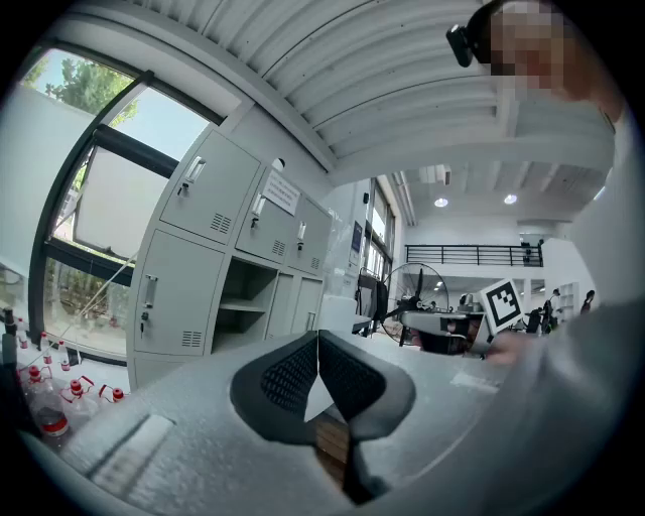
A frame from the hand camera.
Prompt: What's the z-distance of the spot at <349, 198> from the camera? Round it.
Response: 2.2 metres

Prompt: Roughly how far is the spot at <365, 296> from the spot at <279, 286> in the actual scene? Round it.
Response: 2.0 metres

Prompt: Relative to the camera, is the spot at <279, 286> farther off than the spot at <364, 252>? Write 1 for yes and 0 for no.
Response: 0

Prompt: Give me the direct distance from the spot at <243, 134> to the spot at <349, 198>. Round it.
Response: 1.6 metres

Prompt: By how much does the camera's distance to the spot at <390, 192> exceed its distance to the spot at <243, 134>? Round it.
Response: 3.7 metres

